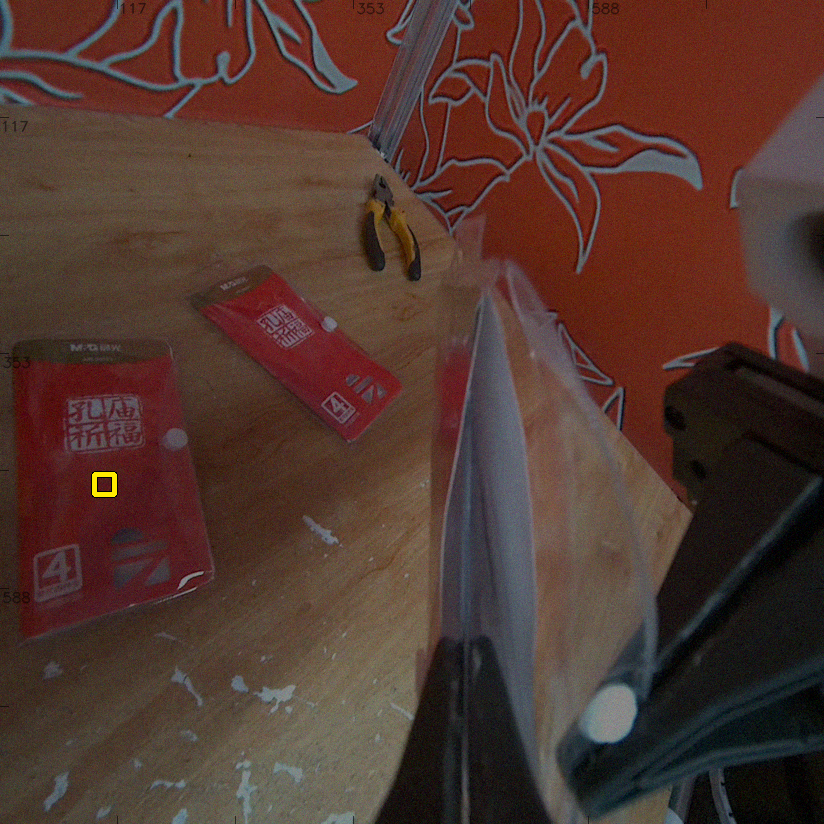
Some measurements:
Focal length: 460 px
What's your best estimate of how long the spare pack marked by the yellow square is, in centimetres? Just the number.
16.0

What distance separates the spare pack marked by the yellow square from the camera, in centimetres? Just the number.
25.1

